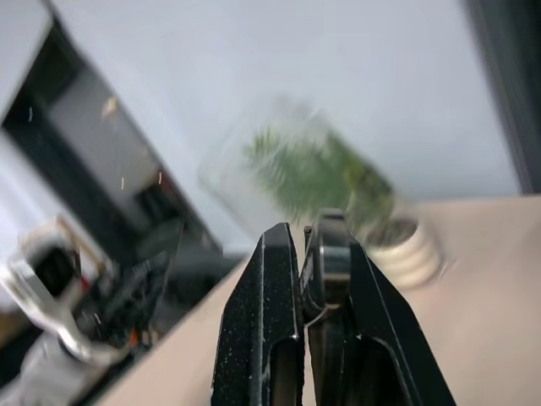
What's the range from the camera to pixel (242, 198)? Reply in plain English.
The estimated depth of pixel (242, 198) from the camera is 18.6 inches.
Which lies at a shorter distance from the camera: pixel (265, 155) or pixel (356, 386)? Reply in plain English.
From the camera's viewpoint, the closer of pixel (265, 155) and pixel (356, 386) is pixel (356, 386).
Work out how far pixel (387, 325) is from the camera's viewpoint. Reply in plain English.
Pixel (387, 325) lies at roughly 2.4 inches from the camera.
